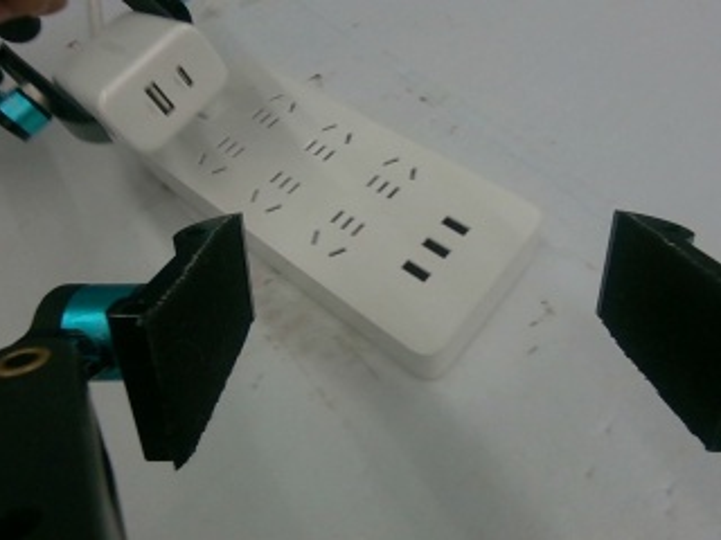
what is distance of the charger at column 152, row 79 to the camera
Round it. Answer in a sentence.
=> It's about 19 cm away.
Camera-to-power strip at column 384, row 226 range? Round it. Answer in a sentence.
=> The depth is 22 cm.
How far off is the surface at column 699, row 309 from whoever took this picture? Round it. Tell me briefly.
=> Looks like 8 cm.
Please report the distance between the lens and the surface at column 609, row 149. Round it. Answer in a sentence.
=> It's 25 cm away.
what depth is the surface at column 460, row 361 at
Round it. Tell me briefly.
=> Somewhere near 21 cm.
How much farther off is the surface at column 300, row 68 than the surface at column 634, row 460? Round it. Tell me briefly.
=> Close to 15 cm.
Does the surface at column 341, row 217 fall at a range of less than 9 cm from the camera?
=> No.
